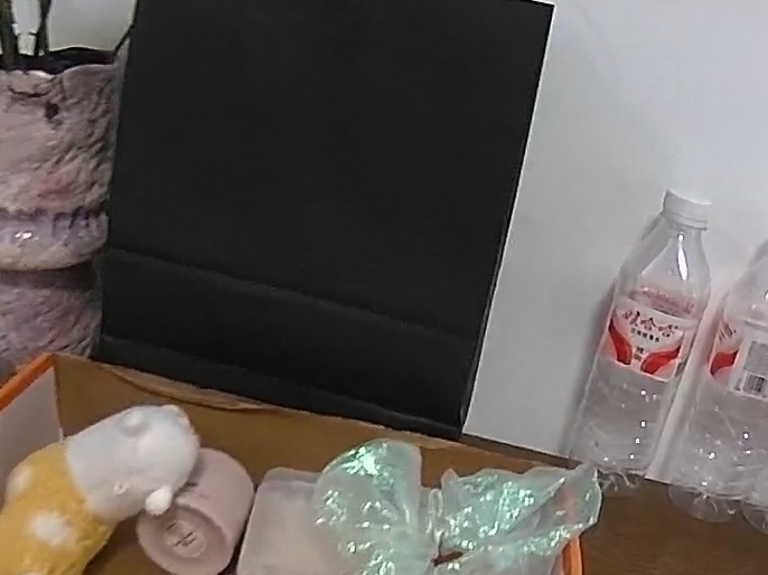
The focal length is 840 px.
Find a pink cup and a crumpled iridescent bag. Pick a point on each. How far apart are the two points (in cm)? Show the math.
Pink cup: at (195, 522), depth ≈ 42.4 cm
Crumpled iridescent bag: at (429, 550), depth ≈ 40.8 cm
Difference in the image plane ≈ 12.2 cm
Depth difference = 42.4 - 40.8 = 1.6 cm
Straight-line distance = √(difference in the image plane² + depth difference²) = √(12.2² + 1.6²) = 12.3 cm
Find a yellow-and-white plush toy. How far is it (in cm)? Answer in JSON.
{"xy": [83, 506], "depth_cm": 39.9}
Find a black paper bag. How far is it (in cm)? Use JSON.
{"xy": [318, 192], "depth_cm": 47.5}
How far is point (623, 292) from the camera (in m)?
0.545
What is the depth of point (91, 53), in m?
0.557
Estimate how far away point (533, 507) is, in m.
0.416
